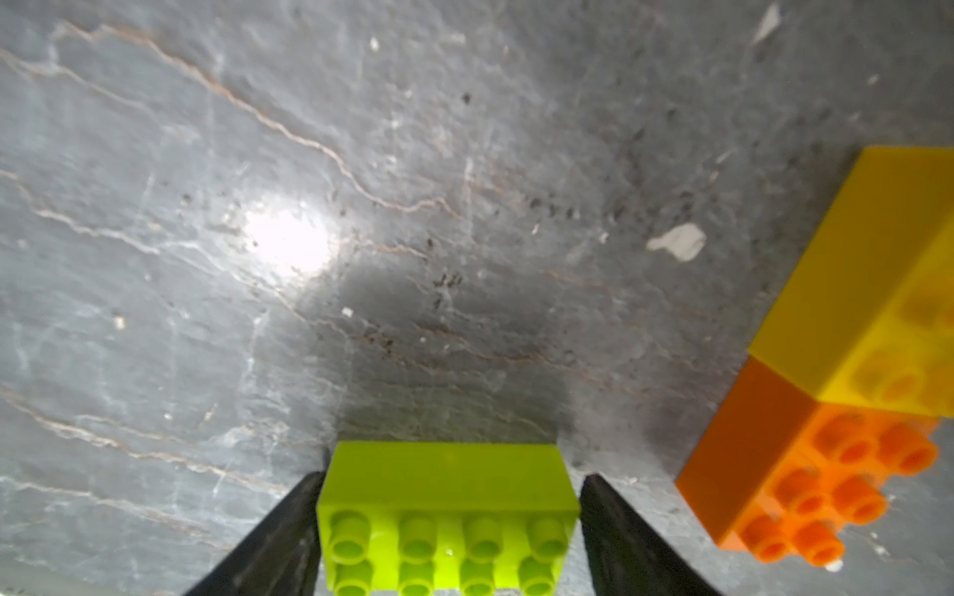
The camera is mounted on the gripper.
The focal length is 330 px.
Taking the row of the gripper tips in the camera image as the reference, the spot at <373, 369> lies above it.
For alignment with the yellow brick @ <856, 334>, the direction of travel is right.
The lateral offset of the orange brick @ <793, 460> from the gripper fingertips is 80 millimeters to the right.
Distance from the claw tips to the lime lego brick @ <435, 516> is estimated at 17 millimeters.
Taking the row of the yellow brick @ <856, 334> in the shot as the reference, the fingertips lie below it.
